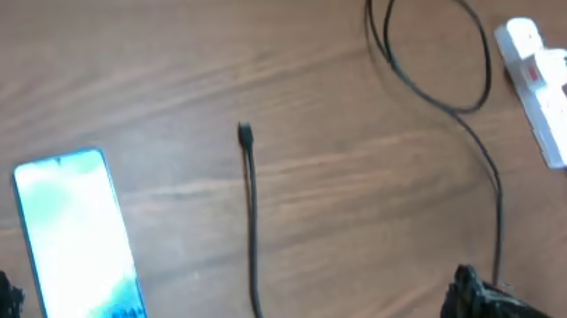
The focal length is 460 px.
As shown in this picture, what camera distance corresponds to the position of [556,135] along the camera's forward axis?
630mm

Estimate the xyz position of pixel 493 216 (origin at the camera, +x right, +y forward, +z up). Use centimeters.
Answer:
(25.2, 58.1, -6.9)

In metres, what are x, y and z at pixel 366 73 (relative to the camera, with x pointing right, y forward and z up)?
(0.097, 0.545, 0.102)

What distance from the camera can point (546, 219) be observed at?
62.1cm

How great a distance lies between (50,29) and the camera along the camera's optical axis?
39.5 cm

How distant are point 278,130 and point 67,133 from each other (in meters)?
0.207

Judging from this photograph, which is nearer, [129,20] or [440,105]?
[129,20]

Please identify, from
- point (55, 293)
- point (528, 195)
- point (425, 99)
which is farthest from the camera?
point (528, 195)

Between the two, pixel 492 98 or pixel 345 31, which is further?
pixel 492 98

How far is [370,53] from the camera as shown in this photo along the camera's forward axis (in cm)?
55.5

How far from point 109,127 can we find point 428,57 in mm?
406

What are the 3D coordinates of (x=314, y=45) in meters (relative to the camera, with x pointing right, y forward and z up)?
(0.035, 0.522, 0.131)

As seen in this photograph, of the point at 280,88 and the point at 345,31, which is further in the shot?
the point at 345,31

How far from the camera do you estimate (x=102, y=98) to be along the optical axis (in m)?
0.403

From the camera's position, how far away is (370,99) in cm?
54.0

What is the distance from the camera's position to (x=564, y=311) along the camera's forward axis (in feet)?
1.960

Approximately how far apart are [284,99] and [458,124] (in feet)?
0.794

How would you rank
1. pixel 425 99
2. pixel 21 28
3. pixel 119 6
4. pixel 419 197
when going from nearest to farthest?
1. pixel 21 28
2. pixel 119 6
3. pixel 419 197
4. pixel 425 99

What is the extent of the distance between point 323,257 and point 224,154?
144 mm

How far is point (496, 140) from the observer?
614 mm

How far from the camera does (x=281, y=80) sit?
0.491 m

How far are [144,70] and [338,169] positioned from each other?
228 millimetres

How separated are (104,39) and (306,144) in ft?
0.756
